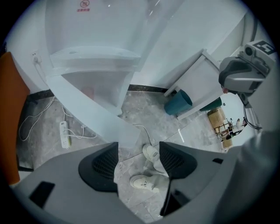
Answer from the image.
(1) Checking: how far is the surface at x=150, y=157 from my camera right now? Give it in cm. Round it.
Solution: 41 cm
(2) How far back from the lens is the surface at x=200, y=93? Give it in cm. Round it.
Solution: 58 cm
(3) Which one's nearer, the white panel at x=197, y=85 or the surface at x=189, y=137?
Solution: The white panel at x=197, y=85
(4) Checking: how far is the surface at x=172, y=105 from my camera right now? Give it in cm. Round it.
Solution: 71 cm
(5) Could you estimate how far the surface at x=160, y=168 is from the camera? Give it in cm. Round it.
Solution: 34 cm
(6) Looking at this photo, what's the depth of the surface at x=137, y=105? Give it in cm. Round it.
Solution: 66 cm
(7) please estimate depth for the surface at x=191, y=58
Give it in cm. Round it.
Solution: 50 cm
